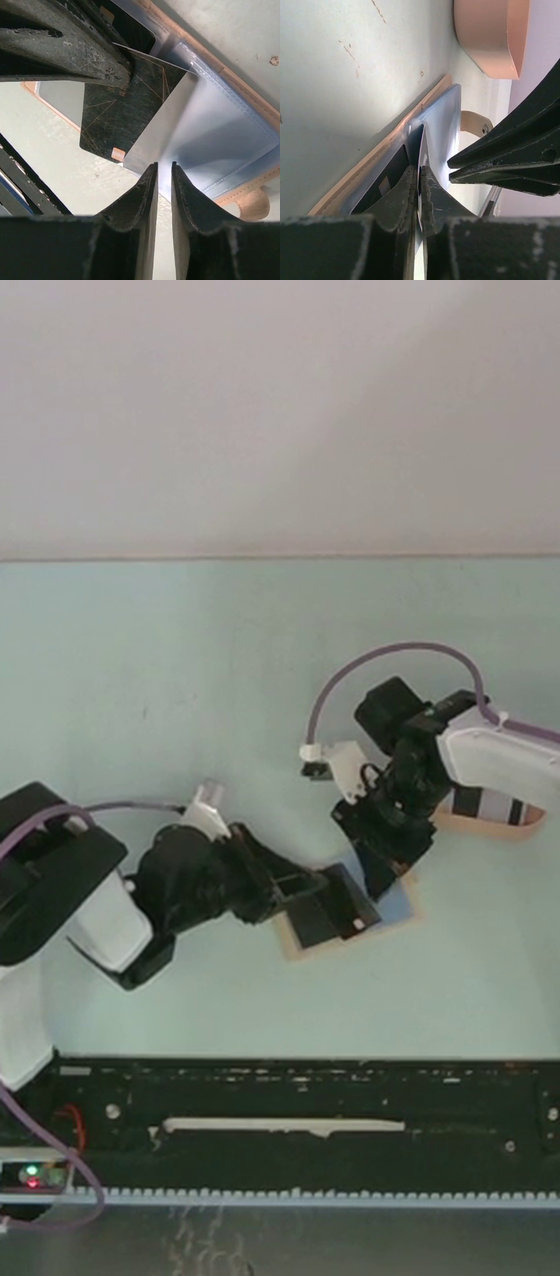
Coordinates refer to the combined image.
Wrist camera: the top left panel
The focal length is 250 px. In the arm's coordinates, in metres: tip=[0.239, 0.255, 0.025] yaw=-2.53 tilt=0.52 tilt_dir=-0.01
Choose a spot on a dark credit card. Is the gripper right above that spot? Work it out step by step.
Dark credit card: pixel (121, 111)
Spot straight below the gripper: (173, 155)
Error right in the image ≈ -0.025 m
Error up in the image ≈ 0.032 m
Image right, in the arm's axes = (cos(yaw), sin(yaw)) = (cos(-2.53), sin(-2.53)) = (-0.819, -0.574)
Image up, in the arm's axes = (-sin(yaw), cos(yaw)) = (0.574, -0.819)
Move = error right × image right + error up × image up = -0.025 × (-0.819, -0.574) + 0.032 × (0.574, -0.819) = (0.039, -0.012) m
New position = tip + move = (0.239, 0.255) + (0.039, -0.012) = (0.278, 0.243) m
Length of the move = √(0.039² + (-0.012)²) = 0.041 m
Lined up (within 0.02 m)? 0.041 ≥ 0.02, so no
